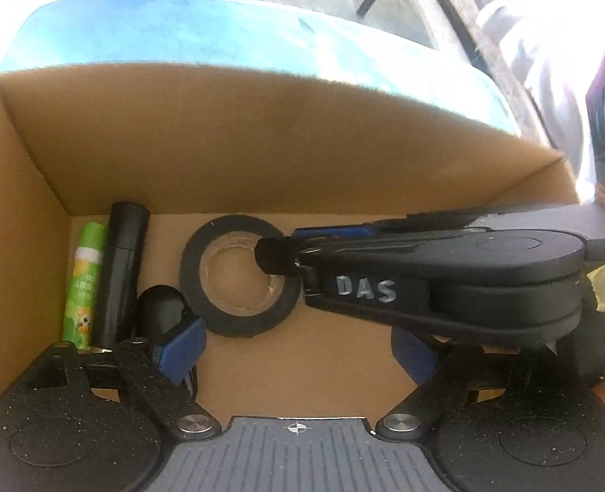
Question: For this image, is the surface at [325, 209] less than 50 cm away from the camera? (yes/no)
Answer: yes

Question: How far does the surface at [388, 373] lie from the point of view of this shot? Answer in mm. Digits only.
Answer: 197

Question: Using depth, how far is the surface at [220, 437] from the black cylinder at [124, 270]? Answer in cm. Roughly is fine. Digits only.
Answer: 12

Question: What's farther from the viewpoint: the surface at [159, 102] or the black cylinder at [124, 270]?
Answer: black cylinder at [124, 270]

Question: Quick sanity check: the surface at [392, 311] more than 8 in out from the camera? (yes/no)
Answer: no

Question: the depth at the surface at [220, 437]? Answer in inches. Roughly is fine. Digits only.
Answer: 2

